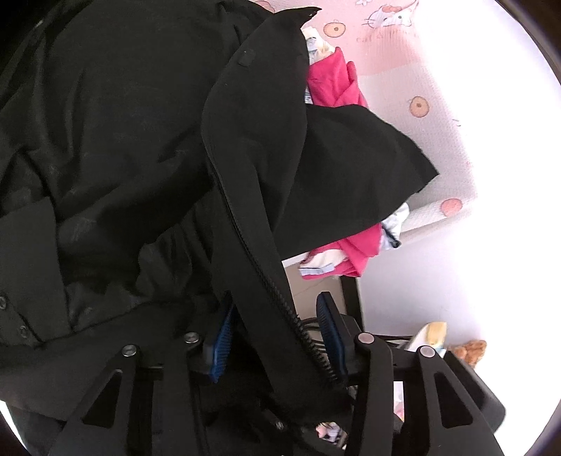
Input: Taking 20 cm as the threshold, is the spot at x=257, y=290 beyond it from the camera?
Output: No
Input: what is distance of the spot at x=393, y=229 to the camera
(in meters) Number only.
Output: 0.366
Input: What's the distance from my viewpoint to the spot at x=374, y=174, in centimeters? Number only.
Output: 25.9
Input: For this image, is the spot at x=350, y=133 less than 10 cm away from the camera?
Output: No
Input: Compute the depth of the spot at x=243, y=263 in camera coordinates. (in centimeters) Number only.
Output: 10.4
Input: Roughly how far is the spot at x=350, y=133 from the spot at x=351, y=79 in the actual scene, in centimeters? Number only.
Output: 15.7
